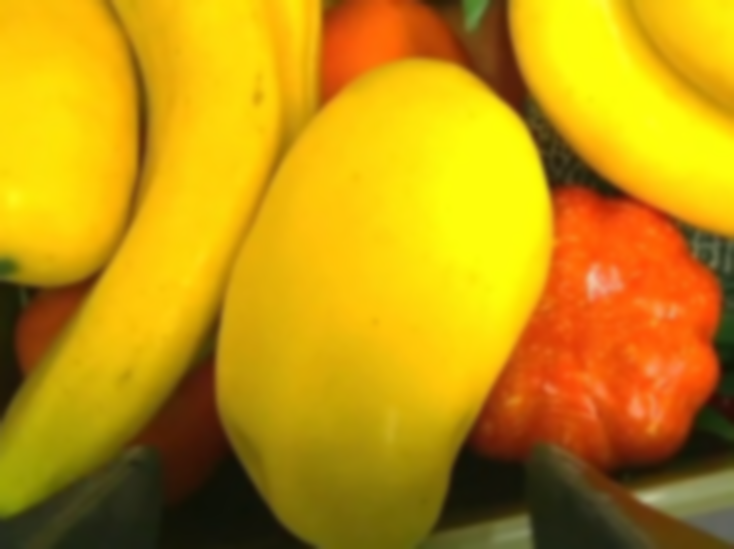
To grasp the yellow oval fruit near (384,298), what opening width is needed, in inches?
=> 2.4 inches.
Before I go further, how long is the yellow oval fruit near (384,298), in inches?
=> 4.2 inches.
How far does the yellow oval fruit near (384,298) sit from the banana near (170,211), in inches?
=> 2.2 inches.
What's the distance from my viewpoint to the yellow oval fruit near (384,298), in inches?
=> 5.7 inches.
